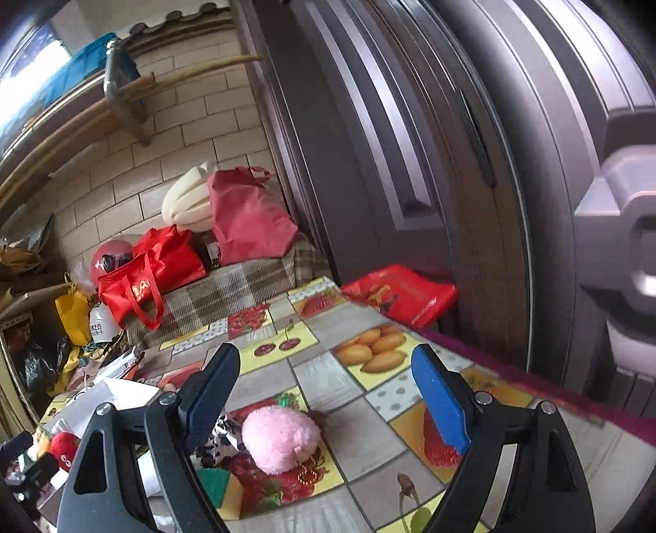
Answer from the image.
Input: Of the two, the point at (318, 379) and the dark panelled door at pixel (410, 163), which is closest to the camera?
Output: The point at (318, 379)
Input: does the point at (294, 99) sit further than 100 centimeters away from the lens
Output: No
